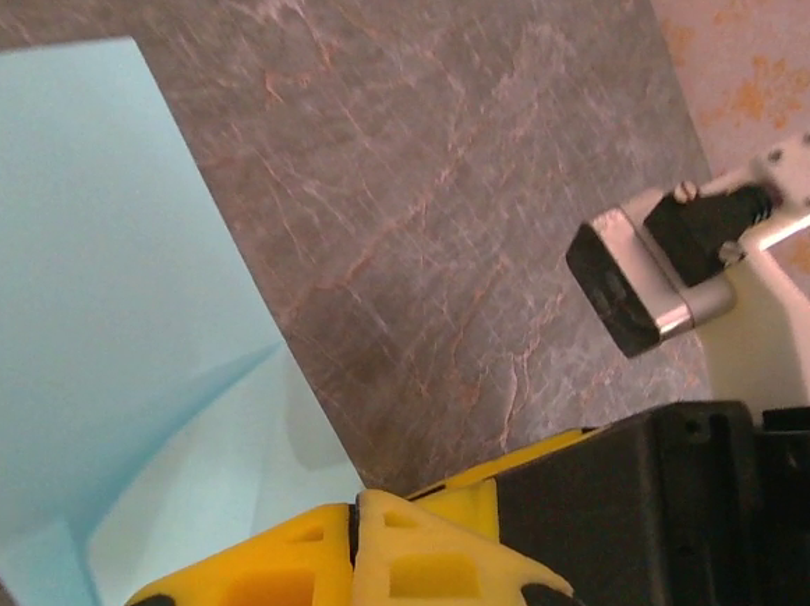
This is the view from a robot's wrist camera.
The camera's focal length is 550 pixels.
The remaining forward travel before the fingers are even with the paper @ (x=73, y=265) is 6.5 cm.
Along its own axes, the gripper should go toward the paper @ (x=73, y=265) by 7.7 cm to the left and 2.3 cm up.
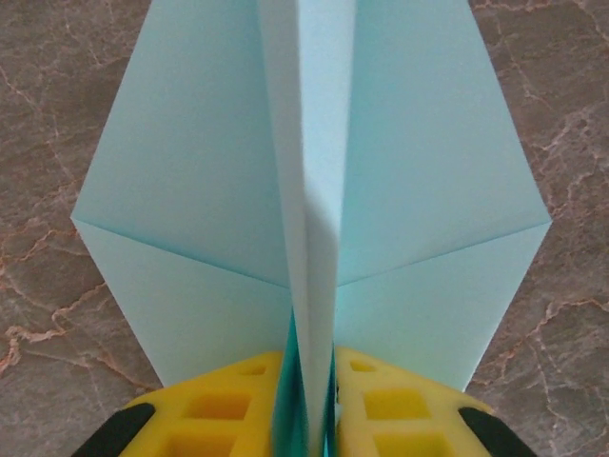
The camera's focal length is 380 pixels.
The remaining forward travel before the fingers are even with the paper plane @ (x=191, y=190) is 1.7 cm.
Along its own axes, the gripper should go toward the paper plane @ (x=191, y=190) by 2.8 cm to the left and 4.0 cm up.
